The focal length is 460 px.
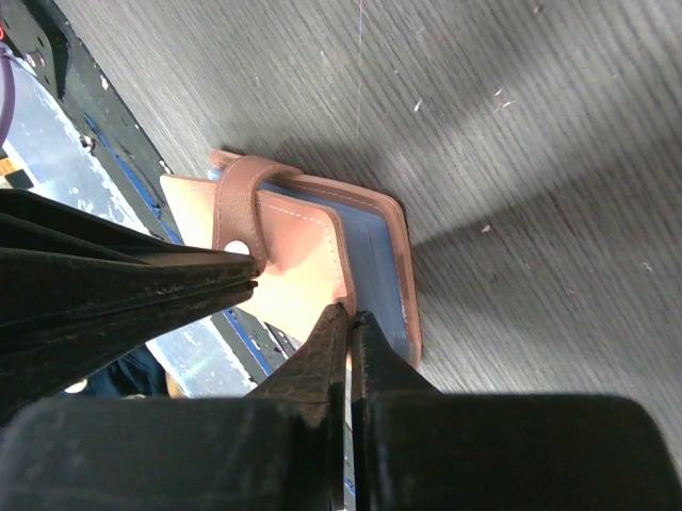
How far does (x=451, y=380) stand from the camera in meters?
0.16

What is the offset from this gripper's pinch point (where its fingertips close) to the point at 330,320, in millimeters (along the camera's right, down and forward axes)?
(-6, -2, -23)

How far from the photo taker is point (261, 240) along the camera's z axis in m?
0.15

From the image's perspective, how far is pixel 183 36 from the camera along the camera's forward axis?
0.17 metres

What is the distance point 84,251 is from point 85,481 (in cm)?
11.4

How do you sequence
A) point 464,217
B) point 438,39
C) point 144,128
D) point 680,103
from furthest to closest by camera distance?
point 144,128, point 464,217, point 438,39, point 680,103

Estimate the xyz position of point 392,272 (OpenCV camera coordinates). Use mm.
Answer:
(16, 5, 142)

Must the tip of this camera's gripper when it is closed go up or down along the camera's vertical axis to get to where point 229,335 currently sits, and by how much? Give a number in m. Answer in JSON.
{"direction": "down", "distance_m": 0.039}

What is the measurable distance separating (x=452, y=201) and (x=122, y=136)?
23.4 cm

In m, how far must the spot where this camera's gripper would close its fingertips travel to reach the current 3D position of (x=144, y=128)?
0.17

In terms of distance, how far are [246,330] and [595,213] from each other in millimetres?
253

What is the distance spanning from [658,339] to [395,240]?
0.07m

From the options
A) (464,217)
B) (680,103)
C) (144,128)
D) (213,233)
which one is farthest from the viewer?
(144,128)

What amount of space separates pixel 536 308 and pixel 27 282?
4.67 inches

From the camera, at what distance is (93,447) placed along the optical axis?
32mm

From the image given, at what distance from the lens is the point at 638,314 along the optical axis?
0.314ft

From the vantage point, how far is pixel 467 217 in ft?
0.39

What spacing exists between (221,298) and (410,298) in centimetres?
6.0

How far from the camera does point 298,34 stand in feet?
0.42

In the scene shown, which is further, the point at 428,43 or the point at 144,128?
the point at 144,128

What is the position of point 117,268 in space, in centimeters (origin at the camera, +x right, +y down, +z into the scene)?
(-5.5, 0.3, 11.7)

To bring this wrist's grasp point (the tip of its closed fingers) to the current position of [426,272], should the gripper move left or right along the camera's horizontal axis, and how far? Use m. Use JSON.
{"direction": "right", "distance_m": 0.023}

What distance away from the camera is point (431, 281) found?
142 mm

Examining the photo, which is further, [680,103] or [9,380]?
[9,380]

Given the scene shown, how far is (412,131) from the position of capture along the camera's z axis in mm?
116

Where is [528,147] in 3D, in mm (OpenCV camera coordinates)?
(39, -23, 95)

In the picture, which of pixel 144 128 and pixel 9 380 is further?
pixel 144 128
